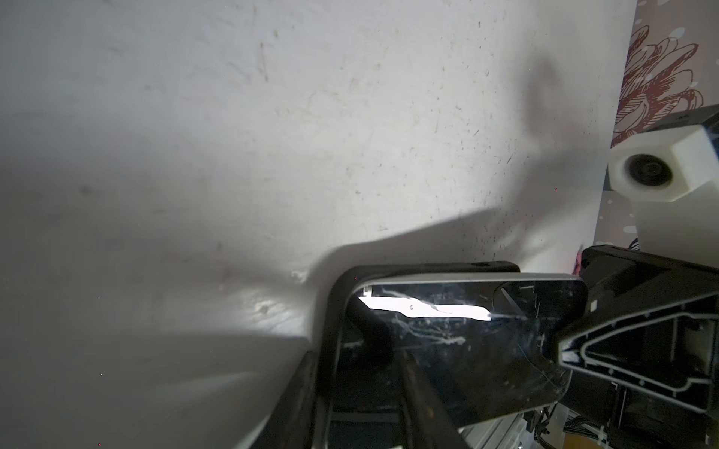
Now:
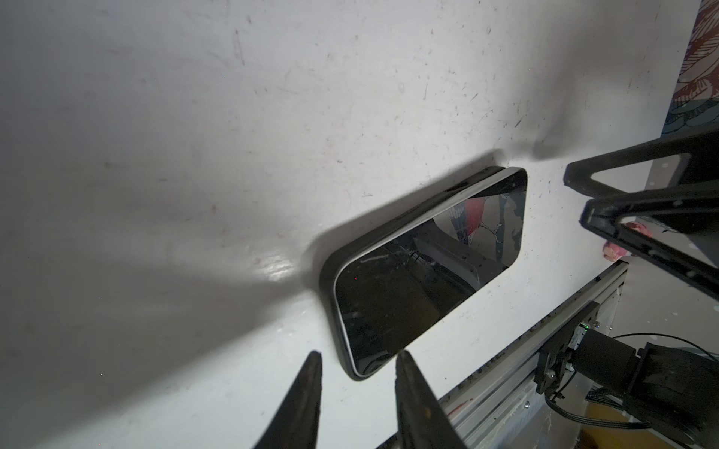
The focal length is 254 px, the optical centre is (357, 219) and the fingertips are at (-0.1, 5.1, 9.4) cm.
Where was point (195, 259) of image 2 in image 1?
[188, 313]
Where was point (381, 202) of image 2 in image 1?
[395, 236]
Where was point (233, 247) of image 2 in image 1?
[237, 294]
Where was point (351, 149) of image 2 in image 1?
[370, 180]
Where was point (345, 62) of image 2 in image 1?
[368, 89]
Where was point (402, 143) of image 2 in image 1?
[416, 175]
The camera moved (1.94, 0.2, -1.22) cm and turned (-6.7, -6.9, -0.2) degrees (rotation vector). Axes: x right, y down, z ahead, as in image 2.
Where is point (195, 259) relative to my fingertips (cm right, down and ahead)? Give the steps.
Match in image 1: (188, 313)
Lens distortion: small
Without the rotation = (188, 313) rotated by (6.7, 6.9, 0.2) degrees = (233, 275)
Parallax in x = 233 - 195 = 38 px
Pixels from centre = 233 - 357 = -124 px
Depth = (focal length * move right - pixels from centre * move ahead) / parallax = (254 * 1.94 - (-124) * (-1.22)) / 38 = (492.76 - 151.28) / 38 = 341.48 / 38 = 9.0 cm
Right of the camera = (x - centre x) * depth / focal length = (195 - 357) * 9.0 / 254 = -5.7 cm
Down from the camera = (y - centre y) * depth / focal length = (259 - 219) * 9.0 / 254 = 1.4 cm
From the fingertips = (right, down, depth) - fingertips = (-5.7, 1.4, 9.0) - (-0.1, 5.1, 9.4) = (-5.6, -3.7, -0.4) cm
Between the fingers? no
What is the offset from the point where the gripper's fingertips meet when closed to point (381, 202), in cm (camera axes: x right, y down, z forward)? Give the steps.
Match in image 1: (395, 236)
Lens distortion: small
Without the rotation = (395, 236) rotated by (6.7, 6.9, 0.2) degrees = (427, 206)
Parallax in x = 427 - 381 = 46 px
Pixels from centre = 427 - 357 = 70 px
Depth = (focal length * move right - pixels from centre * move ahead) / parallax = (254 * 1.94 - 70 * (-1.22)) / 46 = (492.76 - (-85.4)) / 46 = 578.16 / 46 = 12.6 cm
Right of the camera = (x - centre x) * depth / focal length = (381 - 357) * 12.6 / 254 = 1.2 cm
Down from the camera = (y - centre y) * depth / focal length = (202 - 219) * 12.6 / 254 = -0.8 cm
From the fingertips = (right, down, depth) - fingertips = (1.2, -0.8, 12.6) - (-0.1, 5.1, 9.4) = (1.3, -5.9, 3.2) cm
Between the fingers? no
